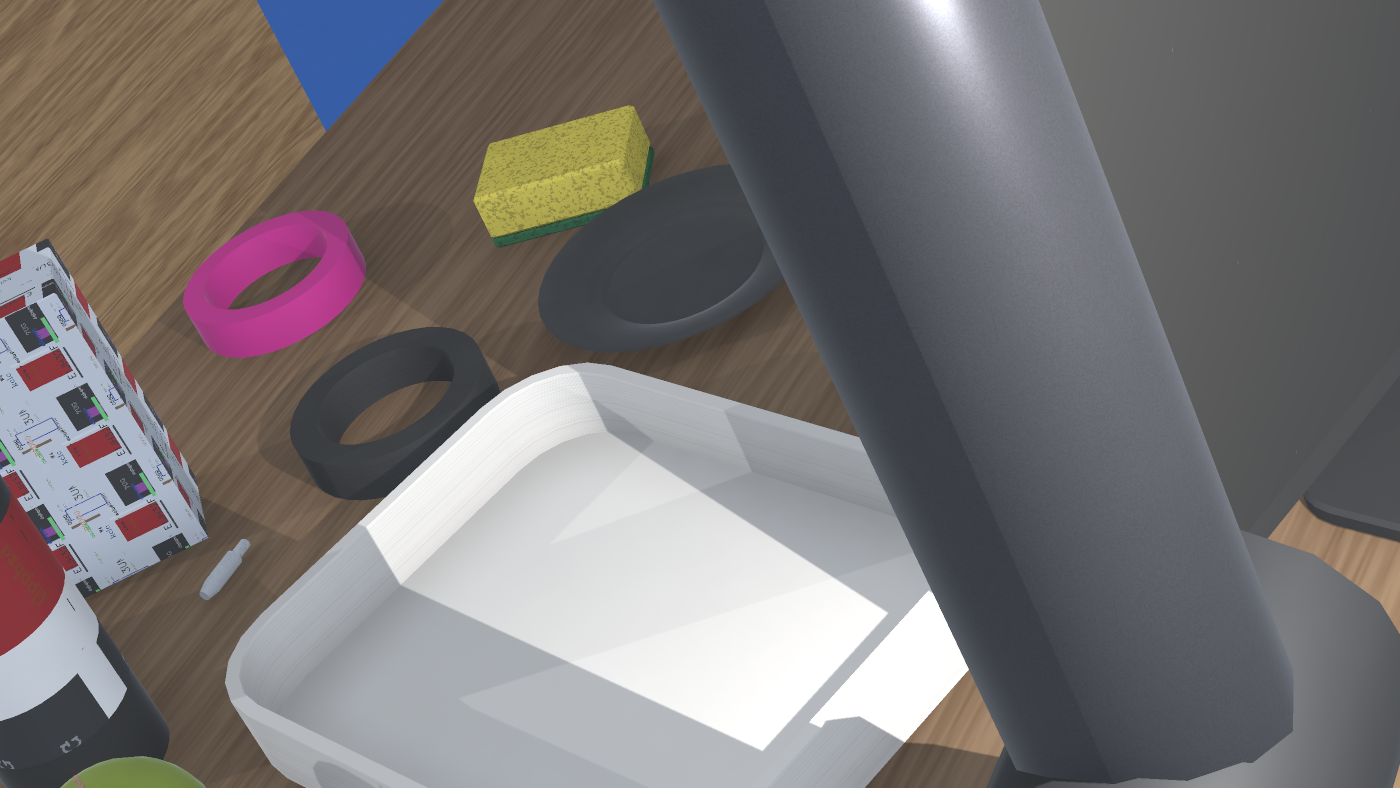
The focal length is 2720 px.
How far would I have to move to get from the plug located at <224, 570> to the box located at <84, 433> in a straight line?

0.3 feet

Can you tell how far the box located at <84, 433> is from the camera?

4.3 feet

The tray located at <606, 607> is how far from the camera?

4.0 feet

